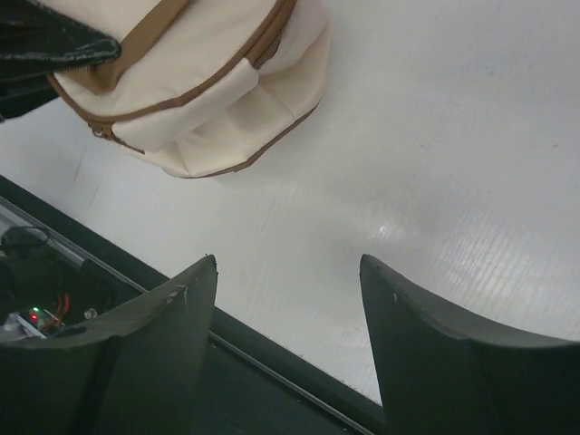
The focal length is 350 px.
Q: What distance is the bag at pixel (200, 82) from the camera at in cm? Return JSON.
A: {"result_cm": 18.6}
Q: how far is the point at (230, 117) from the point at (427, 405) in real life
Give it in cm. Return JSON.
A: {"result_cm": 21.0}
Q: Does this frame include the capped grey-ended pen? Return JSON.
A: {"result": false}
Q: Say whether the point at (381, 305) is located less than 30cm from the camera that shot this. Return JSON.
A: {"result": true}
